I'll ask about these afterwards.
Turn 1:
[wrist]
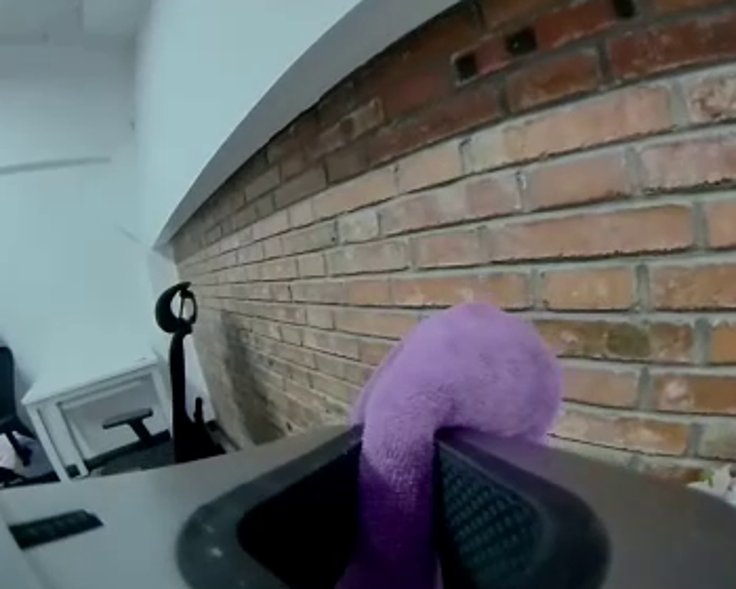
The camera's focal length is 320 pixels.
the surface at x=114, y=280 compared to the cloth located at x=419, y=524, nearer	The cloth located at x=419, y=524.
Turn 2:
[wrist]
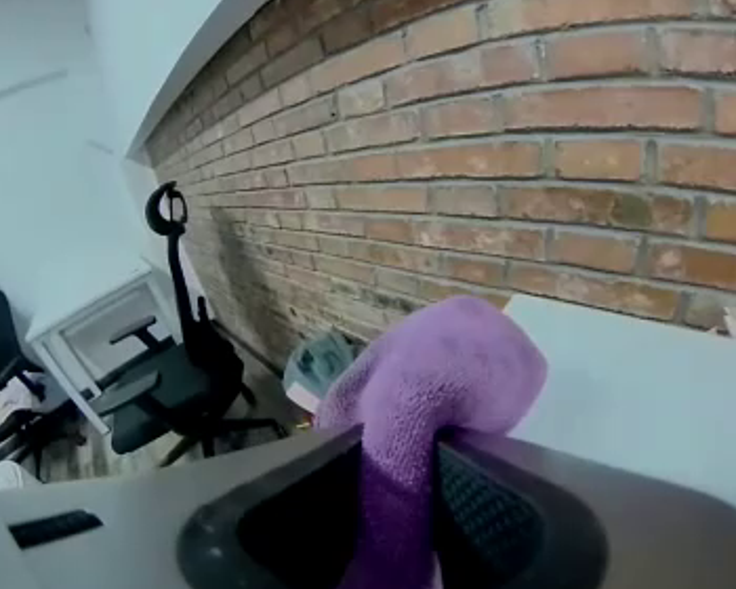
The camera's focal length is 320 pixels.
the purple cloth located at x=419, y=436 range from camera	10 cm.
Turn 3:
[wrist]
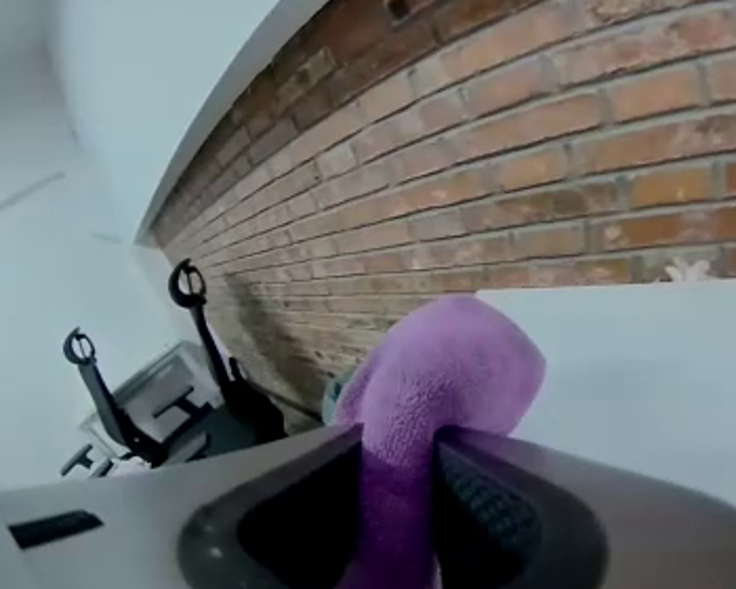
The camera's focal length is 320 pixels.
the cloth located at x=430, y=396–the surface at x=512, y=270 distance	47 cm.
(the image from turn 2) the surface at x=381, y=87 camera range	44 cm.
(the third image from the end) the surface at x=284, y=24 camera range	36 cm.
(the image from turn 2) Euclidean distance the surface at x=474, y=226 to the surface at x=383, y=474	43 cm.
